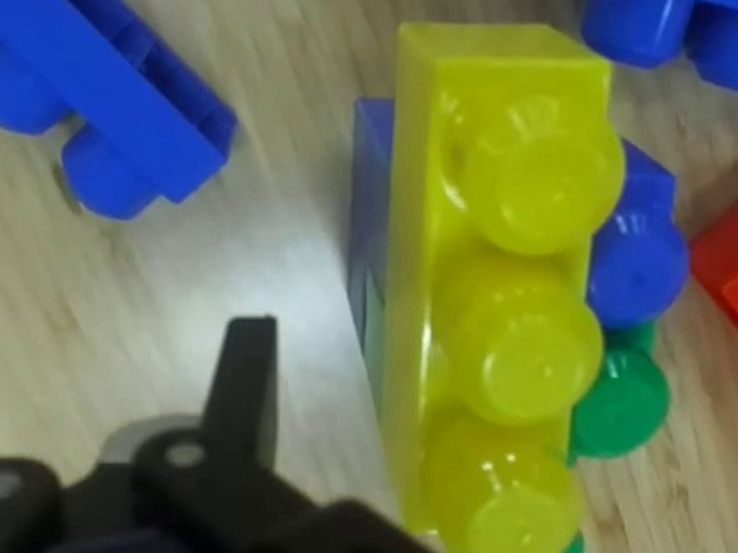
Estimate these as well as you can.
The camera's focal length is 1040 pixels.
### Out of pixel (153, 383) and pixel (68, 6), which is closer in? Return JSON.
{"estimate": "pixel (68, 6)"}

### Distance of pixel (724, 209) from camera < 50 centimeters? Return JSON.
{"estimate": true}

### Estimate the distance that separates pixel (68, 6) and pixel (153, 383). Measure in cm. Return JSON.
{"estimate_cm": 11.8}

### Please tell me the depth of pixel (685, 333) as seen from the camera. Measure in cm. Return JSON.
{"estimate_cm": 32.3}

